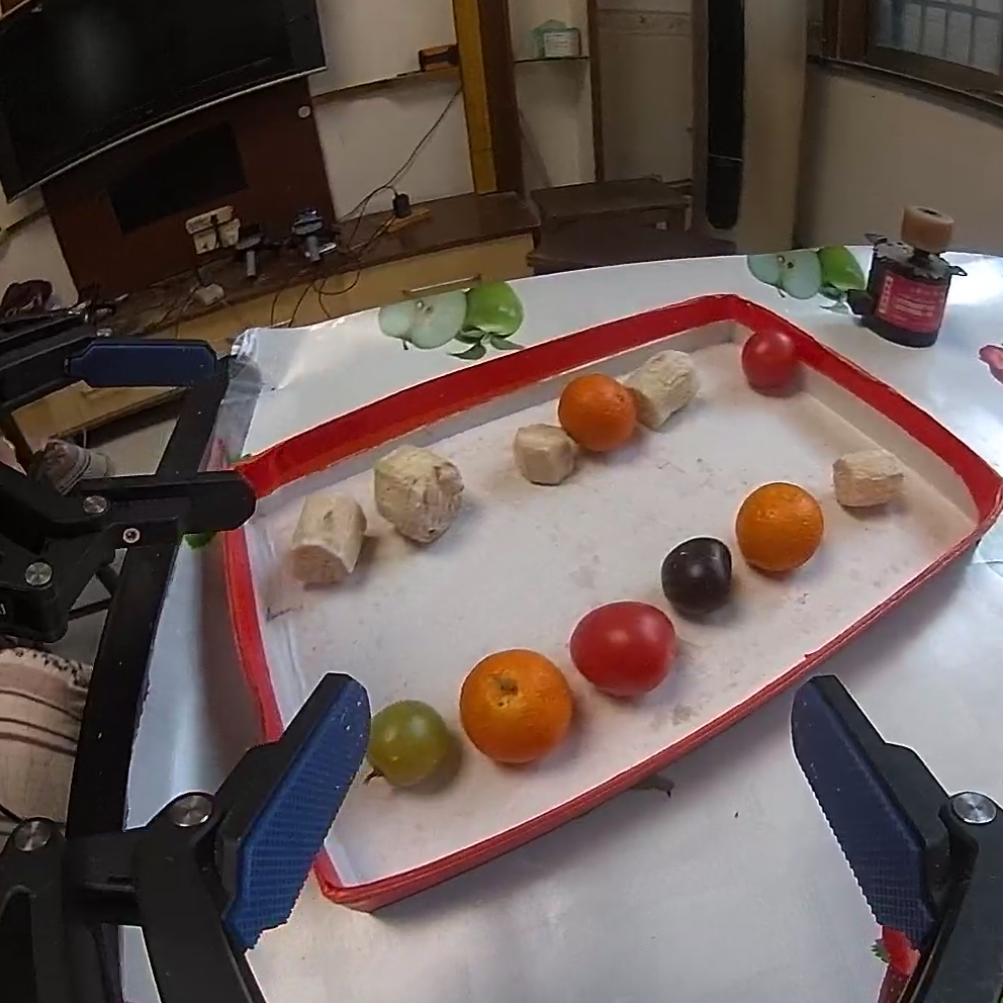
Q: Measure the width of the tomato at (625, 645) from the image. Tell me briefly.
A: My estimate is 3.2cm.
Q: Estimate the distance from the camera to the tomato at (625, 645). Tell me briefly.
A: Somewhere near 19.0cm.
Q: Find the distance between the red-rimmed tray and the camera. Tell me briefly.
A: It's roughly 24.8cm from the lens.
